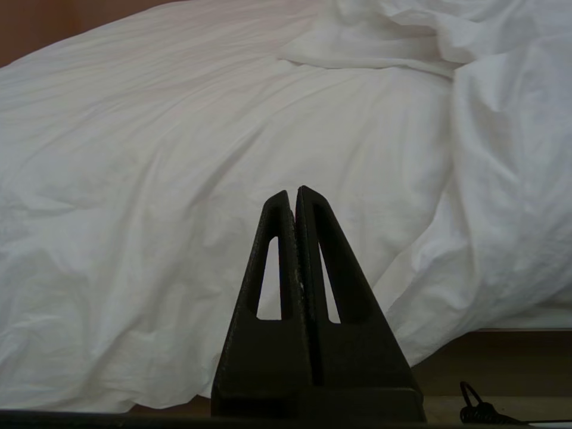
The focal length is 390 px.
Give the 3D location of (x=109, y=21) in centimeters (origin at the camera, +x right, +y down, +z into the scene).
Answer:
(-118.7, -130.8, 252.6)

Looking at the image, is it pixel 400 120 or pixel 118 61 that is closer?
pixel 400 120

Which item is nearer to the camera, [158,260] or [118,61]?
[158,260]

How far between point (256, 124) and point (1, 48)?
7.024 ft

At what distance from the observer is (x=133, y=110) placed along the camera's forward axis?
1.727ft

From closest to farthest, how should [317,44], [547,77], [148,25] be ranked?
[547,77] < [317,44] < [148,25]

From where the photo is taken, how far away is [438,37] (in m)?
0.503

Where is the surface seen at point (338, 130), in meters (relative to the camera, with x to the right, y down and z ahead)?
(0.061, -0.100, 0.462)

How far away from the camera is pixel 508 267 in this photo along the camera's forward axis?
38.6 cm

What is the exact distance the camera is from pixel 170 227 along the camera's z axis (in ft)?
1.390

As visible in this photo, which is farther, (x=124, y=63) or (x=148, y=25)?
(x=148, y=25)

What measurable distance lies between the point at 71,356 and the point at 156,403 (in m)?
0.117

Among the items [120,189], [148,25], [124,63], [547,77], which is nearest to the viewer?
[547,77]

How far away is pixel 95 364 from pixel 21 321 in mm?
104

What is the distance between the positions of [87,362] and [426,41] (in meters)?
0.580

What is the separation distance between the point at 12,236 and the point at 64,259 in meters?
0.079

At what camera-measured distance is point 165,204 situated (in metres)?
0.430

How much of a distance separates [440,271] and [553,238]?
0.345ft

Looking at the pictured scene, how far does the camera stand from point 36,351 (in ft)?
1.438

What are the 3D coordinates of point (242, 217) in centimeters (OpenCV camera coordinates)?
(-4.9, 0.3, 43.4)

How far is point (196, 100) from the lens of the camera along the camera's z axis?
52.1cm

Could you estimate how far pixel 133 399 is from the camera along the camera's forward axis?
461mm

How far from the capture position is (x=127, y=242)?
43.0cm
